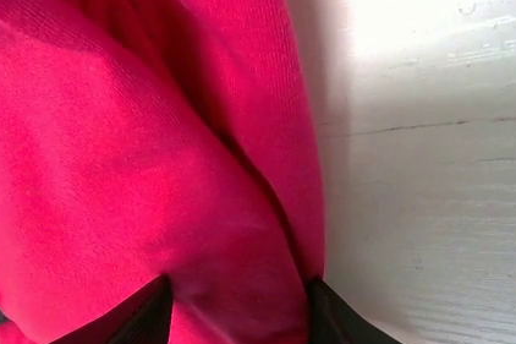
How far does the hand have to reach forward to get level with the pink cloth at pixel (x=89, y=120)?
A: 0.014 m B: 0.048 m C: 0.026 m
A
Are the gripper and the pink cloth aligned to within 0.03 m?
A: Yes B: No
B
